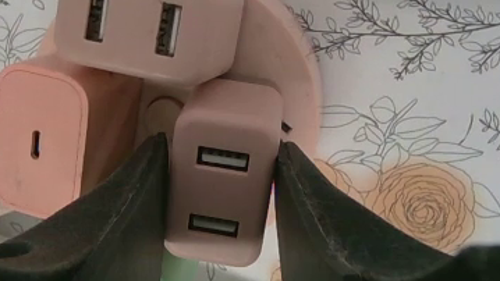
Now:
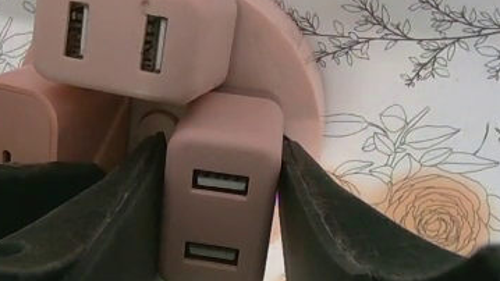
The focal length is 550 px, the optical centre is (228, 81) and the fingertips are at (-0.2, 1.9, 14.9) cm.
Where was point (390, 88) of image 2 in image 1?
[380, 81]
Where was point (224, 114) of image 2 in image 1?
[229, 98]
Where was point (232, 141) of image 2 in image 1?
[235, 121]
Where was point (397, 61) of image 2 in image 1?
[387, 56]
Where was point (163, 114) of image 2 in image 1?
[170, 100]
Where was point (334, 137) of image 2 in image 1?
[329, 127]
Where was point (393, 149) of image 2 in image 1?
[383, 139]
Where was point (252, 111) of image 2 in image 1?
[255, 96]
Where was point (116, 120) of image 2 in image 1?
[128, 105]
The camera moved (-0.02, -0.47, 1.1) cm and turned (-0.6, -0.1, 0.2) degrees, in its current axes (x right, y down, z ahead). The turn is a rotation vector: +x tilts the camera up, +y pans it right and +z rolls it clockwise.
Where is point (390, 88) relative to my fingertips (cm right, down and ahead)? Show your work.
In image 1: (380, 81)
Lens distortion: small
Corrected for the turn = (380, 81) rotated by (0.6, 0.1, -0.2) degrees = (381, 75)
Parallax in y = 75 − 88 = -13 px
Pixels from centre = 75 − 81 = -6 px
Depth = (focal length × move down − pixels from centre × move ahead) / parallax = (550 × (-0.47) − (-6) × 1.1) / (-13) = (-258.5 − (-6.6)) / (-13) = -251.9 / (-13) = 19.4 cm
Right of the camera = (x − centre x) × depth / focal length = (390 − 228) × 19.4 / 550 = 5.7 cm
Down from the camera = (y − centre y) × depth / focal length = (88 − 81) × 19.4 / 550 = 0.2 cm
Offset = (right, down, depth) − fingertips = (5.7, 0.2, 19.4) − (-0.2, 1.9, 14.9) = (5.9, -1.7, 4.5) cm
Is that point where the fingertips would close? no
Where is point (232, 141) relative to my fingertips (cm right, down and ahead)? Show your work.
In image 1: (235, 121)
Lens distortion: small
Corrected for the turn = (235, 121) rotated by (0.6, 0.1, -0.2) degrees = (236, 115)
Parallax in y = 115 − 141 = -26 px
Pixels from centre = 115 − 81 = 34 px
Depth = (focal length × move down − pixels from centre × move ahead) / parallax = (550 × (-0.47) − 34 × 1.1) / (-26) = (-258.5 − 37.4) / (-26) = -295.9 / (-26) = 11.4 cm
Right of the camera = (x − centre x) × depth / focal length = (232 − 228) × 11.4 / 550 = 0.1 cm
Down from the camera = (y − centre y) × depth / focal length = (141 − 81) × 11.4 / 550 = 1.2 cm
Offset = (right, down, depth) − fingertips = (0.1, 1.2, 11.4) − (-0.2, 1.9, 14.9) = (0.3, -0.7, -3.5) cm
Is that point where the fingertips would close? no
